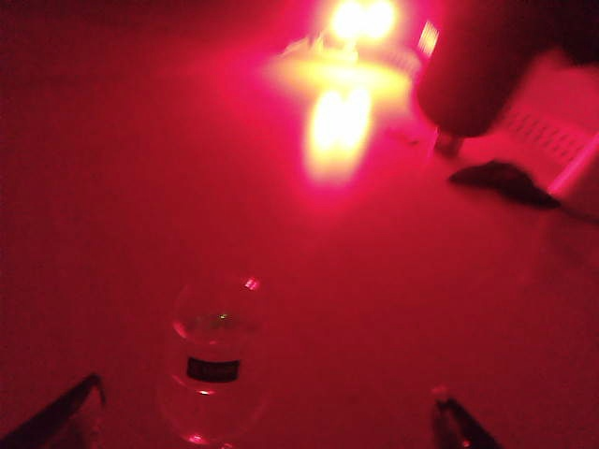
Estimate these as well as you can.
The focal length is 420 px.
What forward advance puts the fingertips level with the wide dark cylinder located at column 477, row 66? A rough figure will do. 7 in ahead.
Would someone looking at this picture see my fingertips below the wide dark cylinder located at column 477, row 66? Yes.
